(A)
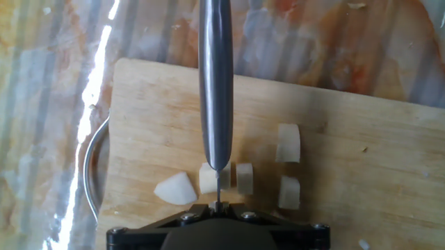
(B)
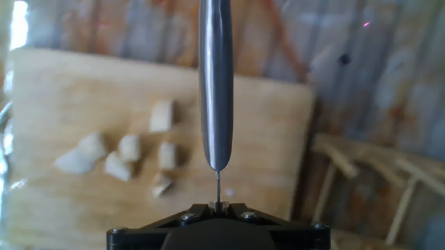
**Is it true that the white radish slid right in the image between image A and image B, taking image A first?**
no

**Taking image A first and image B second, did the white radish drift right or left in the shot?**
left

